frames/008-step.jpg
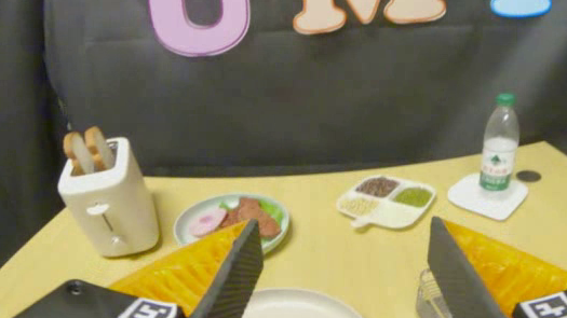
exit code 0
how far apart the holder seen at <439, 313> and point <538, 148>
Approx. 27.2 in.
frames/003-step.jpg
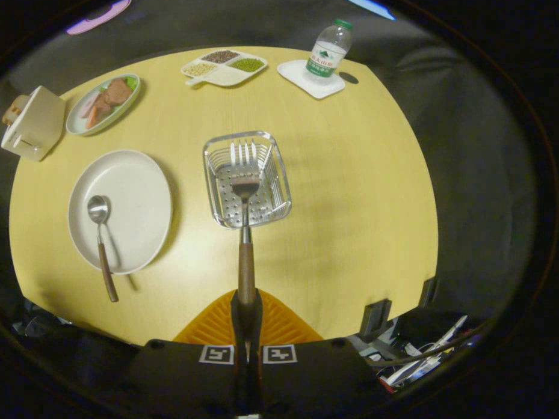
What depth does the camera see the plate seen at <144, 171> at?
Approx. 9.9 in.
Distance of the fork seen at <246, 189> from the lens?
Approx. 6.7 in.
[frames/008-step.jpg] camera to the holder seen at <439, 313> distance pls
Approx. 13.2 in.
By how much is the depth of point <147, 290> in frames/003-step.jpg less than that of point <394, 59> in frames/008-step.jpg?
21.0 in.
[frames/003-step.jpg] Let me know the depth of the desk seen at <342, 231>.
Approx. 11.7 in.
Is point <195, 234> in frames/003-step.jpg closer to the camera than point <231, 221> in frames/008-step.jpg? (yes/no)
Yes.
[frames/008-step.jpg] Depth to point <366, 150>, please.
Approx. 34.9 in.
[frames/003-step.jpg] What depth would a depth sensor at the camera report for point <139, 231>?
Approx. 9.4 in.
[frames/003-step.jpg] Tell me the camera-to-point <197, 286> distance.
Approx. 9.6 in.
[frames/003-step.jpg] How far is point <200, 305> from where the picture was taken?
Approx. 9.4 in.
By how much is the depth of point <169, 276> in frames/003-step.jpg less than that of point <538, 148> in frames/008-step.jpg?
20.6 in.
